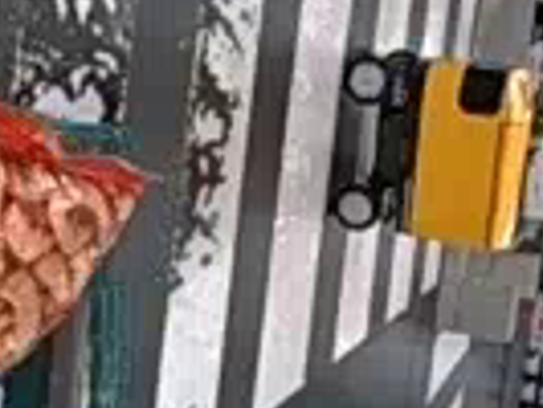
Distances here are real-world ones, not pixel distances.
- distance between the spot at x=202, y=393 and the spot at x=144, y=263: 0.65 m.
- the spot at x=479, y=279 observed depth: 6.65 m.
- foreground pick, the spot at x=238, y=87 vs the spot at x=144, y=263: The spot at x=144, y=263.
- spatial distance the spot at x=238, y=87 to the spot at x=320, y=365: 1.65 m.
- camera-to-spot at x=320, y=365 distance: 3.87 m.
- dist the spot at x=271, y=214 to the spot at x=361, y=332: 1.61 m.
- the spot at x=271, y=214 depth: 3.03 m.
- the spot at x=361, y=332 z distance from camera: 4.45 m.
